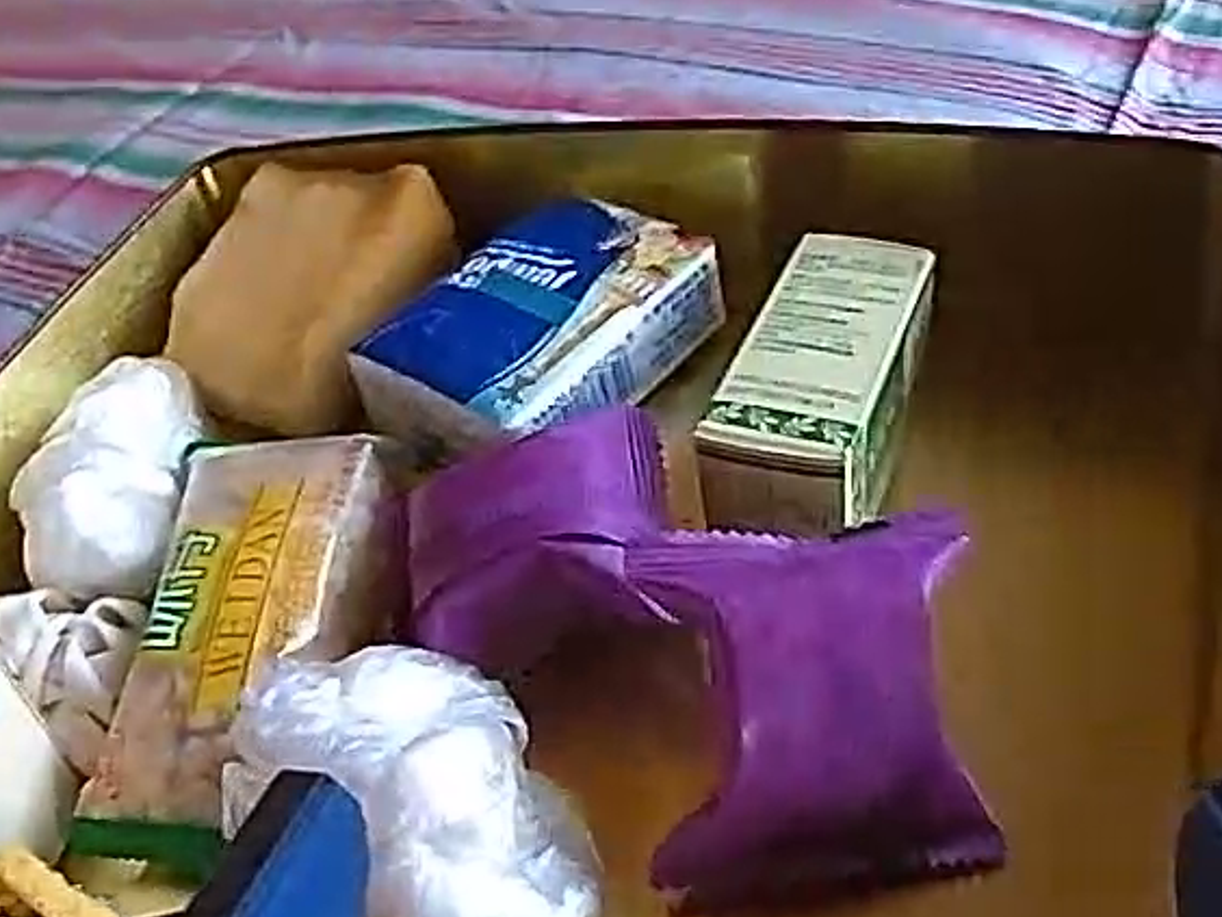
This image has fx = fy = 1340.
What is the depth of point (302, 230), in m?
0.313
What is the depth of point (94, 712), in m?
0.230
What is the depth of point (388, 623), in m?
0.254
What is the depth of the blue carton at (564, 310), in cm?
30.1
